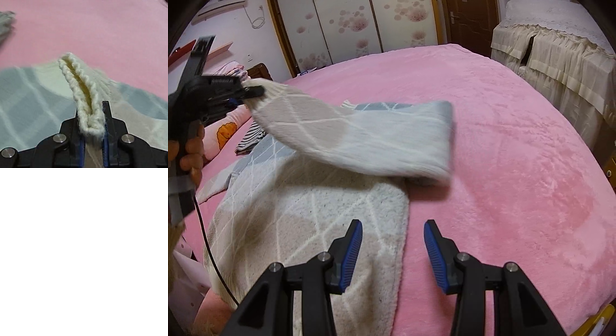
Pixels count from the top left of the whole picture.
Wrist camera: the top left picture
The camera sees the chunky ribbed cuff at (85,94) at a depth of 12 centimetres.
The z-distance from the camera to point (44,20) is 50 centimetres.
From the viewpoint of this photo, point (130,29) is 56 centimetres away.
Between point (57,11) and point (46,92), the greater distance from the camera belongs to point (57,11).
Point (115,68) lies at roughly 40 centimetres from the camera.
